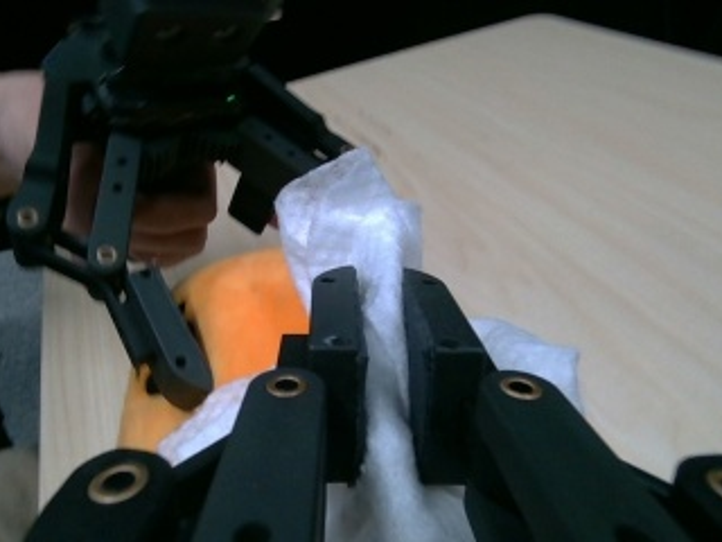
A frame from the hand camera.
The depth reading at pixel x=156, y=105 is 16.1 centimetres.
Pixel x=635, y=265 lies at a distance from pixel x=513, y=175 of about 11.1 centimetres.
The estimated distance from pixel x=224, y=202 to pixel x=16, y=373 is 107.8 centimetres.
